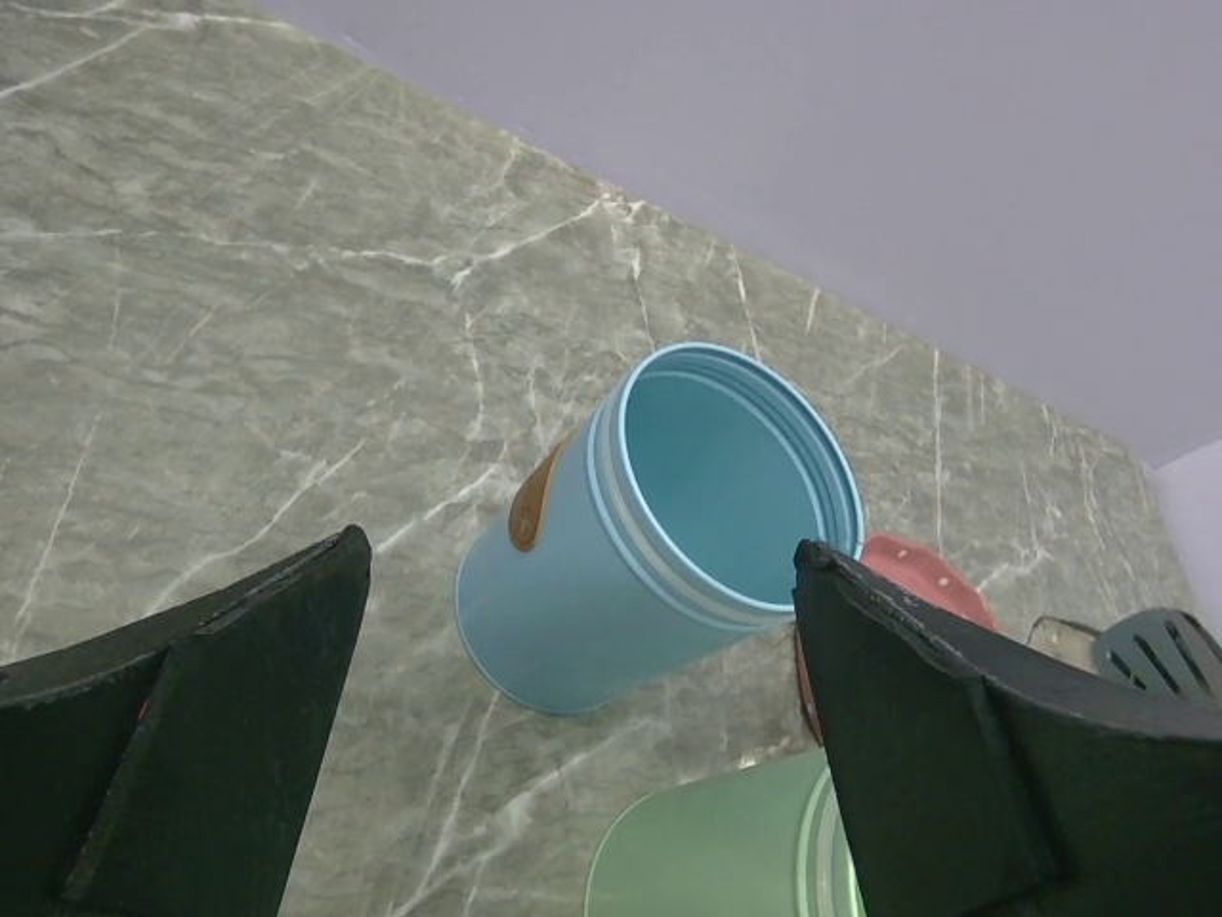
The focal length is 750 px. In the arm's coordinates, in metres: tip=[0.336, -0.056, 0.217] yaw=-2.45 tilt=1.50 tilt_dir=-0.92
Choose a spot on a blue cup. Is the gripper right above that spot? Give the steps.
Blue cup: pixel (638, 554)
Going straight down, the gripper lands at: (337, 757)
Offset right in the image ≈ 0.053 m
Offset up in the image ≈ 0.040 m
Image right, in the arm's axes = (cos(yaw), sin(yaw)) = (cos(-2.45), sin(-2.45)) = (-0.770, -0.638)
Image up, in the arm's axes = (-sin(yaw), cos(yaw)) = (0.638, -0.770)
Move = offset right · image right + offset up · image up = 0.053 · (-0.770, -0.638) + 0.040 · (0.638, -0.770) = (-0.015, -0.065) m
Goal = tip + move = (0.336, -0.056) + (-0.015, -0.065) = (0.321, -0.121) m
Distance to move = √((-0.015)² + (-0.065)²) = 0.067 m
Lined up (within 0.02 m)? 0.067 ≥ 0.02, so no
